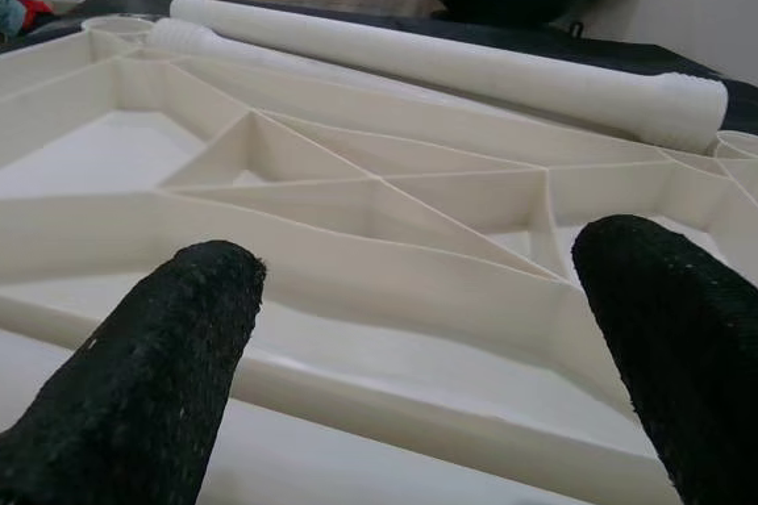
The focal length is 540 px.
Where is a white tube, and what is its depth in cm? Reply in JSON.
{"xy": [671, 109], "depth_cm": 34.9}
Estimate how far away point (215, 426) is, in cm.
8.1
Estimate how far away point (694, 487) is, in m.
0.067
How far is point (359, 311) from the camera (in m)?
0.199
